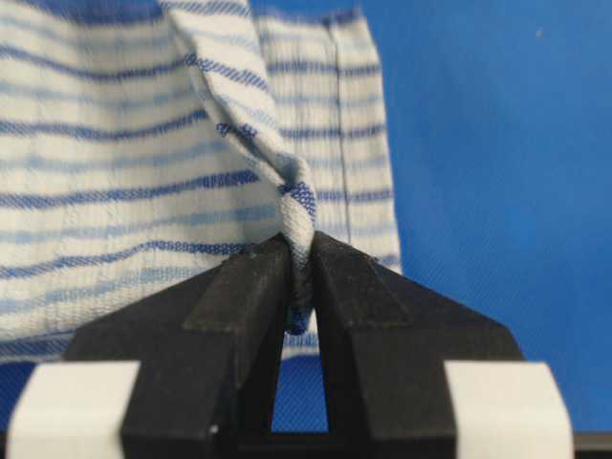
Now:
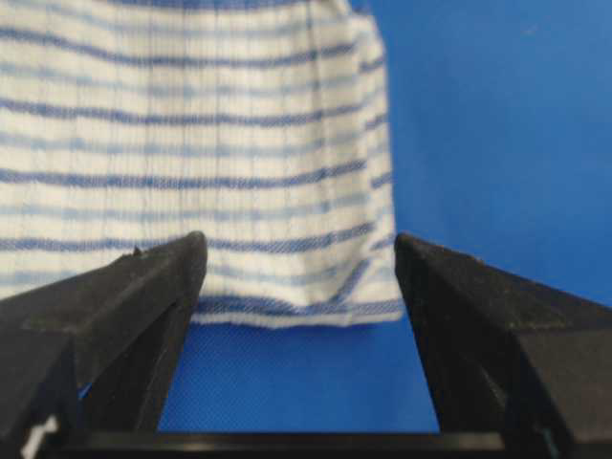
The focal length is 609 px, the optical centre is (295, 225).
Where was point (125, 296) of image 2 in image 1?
on the gripper
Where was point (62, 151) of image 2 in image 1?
[19, 169]
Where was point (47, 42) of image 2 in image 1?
[6, 53]
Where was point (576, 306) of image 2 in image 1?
on the gripper
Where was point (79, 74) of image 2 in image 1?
[41, 87]
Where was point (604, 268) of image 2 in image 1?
out of view
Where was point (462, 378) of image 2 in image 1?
on the gripper
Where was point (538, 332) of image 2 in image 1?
on the gripper
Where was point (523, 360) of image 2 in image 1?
on the gripper
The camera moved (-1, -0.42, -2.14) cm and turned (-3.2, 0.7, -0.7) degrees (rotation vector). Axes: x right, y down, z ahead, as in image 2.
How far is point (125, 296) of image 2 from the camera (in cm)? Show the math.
Match in image 1: it moves with the camera, so can't triangulate
Estimated depth ~ 11.0 cm
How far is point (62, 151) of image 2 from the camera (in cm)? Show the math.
Match in image 1: (19, 169)
Lens distortion: small
Without the rotation = (19, 169) rotated by (3.2, -0.7, 0.7) degrees = (9, 131)
Parallax in x = 9 - 62 = -53 px
Pixels from centre = 9 - 295 = -286 px
Depth = (focal length * move right - pixels from centre * move ahead) / parallax = (609 * (-1) - (-286) * (-2.14)) / (-53) = (-609 - 612.04) / (-53) = -1221.04 / (-53) = 23.0 cm
